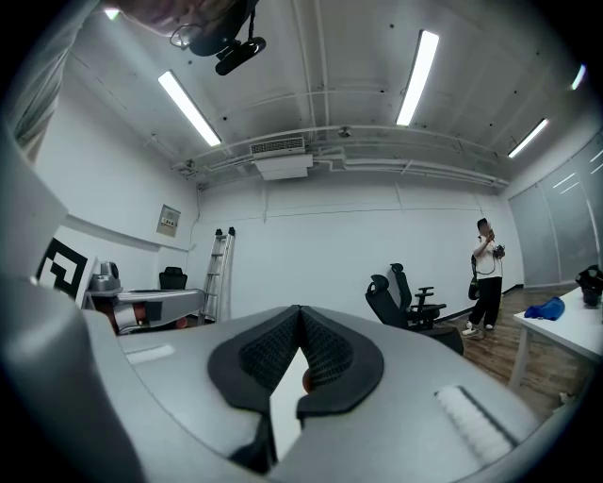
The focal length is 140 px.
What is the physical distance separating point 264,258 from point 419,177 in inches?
349.28

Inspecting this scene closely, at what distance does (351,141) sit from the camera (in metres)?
5.119

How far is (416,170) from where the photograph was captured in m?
4.652

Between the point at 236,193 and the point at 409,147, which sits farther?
the point at 236,193

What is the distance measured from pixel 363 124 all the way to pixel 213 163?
7.741 metres

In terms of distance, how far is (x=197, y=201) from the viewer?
8601mm

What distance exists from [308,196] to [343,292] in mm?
4717

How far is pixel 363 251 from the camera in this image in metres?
5.662

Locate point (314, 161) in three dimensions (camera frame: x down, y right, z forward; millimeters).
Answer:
(-3579, 984, 5738)

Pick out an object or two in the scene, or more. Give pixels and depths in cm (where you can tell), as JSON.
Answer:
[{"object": "office chair", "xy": [407, 294], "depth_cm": 433.3}, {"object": "standing person", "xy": [487, 275]}]

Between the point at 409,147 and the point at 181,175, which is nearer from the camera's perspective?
the point at 409,147

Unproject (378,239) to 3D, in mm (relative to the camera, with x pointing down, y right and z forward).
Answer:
(-202, 3686, 5582)

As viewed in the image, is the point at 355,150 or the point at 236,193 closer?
the point at 355,150

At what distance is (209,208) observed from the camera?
8.487 metres

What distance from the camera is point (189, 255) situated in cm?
804.4

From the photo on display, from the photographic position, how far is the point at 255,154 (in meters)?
5.497

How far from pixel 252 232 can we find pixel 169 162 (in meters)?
6.595

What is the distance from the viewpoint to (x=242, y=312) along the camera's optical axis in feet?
21.639
